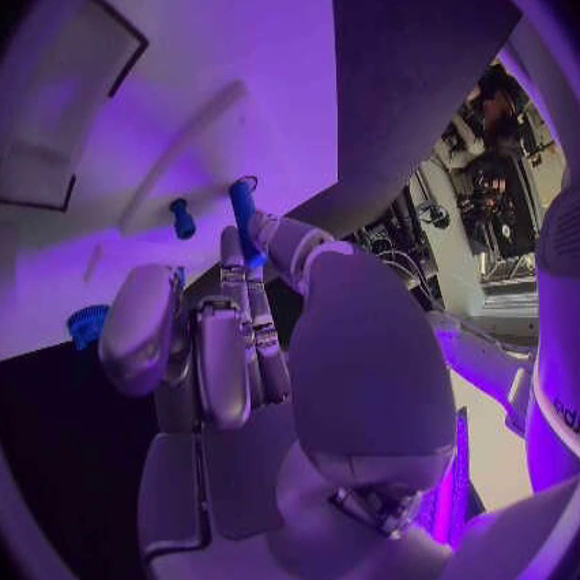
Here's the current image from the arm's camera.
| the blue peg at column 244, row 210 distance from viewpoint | 118 mm |
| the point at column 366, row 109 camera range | 117 mm |
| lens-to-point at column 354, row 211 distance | 373 mm |
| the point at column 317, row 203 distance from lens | 248 mm |
